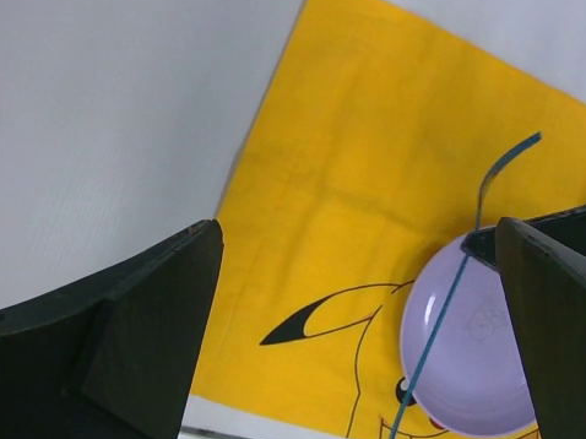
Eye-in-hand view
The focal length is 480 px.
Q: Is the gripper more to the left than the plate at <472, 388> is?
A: yes
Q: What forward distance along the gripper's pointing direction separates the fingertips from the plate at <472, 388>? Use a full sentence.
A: Measured along the approach axis, the fingertips are short of the plate at <472, 388> by 2.1 in.
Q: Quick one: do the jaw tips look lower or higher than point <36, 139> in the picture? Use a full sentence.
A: The jaw tips are lower in the picture.
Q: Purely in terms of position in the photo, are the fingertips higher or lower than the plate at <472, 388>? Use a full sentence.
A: In the photo, the fingertips appear higher than the plate at <472, 388>.
